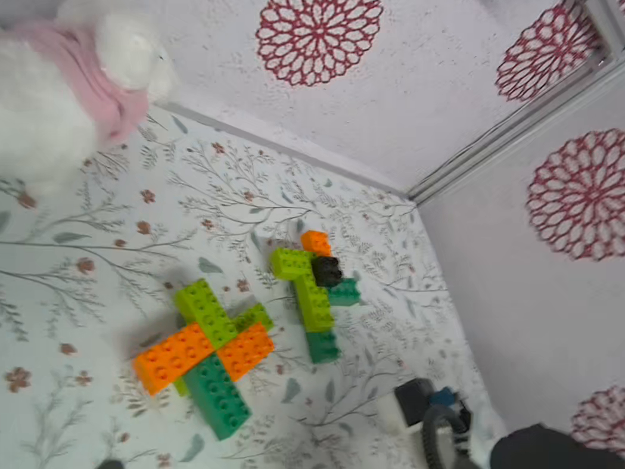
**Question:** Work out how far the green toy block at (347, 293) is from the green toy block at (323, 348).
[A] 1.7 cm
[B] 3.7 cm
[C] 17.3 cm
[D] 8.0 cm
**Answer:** D

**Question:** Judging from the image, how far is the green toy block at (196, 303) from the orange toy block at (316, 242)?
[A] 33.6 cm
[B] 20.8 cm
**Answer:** B

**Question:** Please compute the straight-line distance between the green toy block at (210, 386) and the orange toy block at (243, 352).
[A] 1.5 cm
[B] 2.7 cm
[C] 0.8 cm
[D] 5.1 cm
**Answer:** D

